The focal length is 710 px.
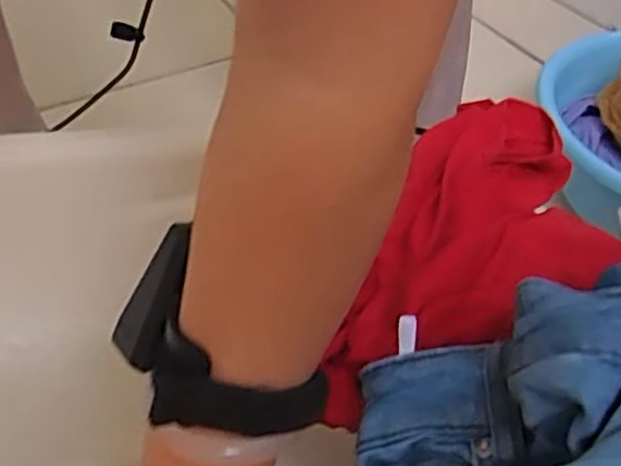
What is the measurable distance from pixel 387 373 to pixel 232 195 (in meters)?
0.115

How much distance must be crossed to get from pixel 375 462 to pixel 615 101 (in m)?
0.489

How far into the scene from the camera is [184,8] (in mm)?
1068

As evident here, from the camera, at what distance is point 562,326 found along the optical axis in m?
0.240

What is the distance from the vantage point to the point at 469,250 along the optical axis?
13.59 inches

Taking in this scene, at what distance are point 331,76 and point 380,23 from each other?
2.3cm

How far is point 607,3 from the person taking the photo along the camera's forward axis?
3.062ft

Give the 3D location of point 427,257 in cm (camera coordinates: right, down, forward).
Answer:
(6.0, 1.2, 35.4)

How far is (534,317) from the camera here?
254 millimetres

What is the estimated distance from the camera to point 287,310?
0.263 meters

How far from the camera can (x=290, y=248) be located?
0.252m

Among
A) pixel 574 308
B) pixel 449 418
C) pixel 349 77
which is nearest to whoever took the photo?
pixel 349 77

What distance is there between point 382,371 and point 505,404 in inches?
2.40

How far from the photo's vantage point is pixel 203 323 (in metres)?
0.283

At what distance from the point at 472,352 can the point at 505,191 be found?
0.311 feet

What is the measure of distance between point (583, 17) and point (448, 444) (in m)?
0.854

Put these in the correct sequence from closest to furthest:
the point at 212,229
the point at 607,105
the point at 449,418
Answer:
the point at 212,229 < the point at 449,418 < the point at 607,105

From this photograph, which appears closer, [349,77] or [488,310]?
[349,77]

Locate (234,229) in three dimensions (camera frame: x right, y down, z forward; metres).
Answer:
(-0.027, -0.002, 0.265)

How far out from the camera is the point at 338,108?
0.706 ft

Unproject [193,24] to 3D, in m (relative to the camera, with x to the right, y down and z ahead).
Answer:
(-0.176, -0.315, 1.066)

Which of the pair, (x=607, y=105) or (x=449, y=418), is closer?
(x=449, y=418)

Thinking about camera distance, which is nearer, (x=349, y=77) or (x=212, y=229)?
(x=349, y=77)
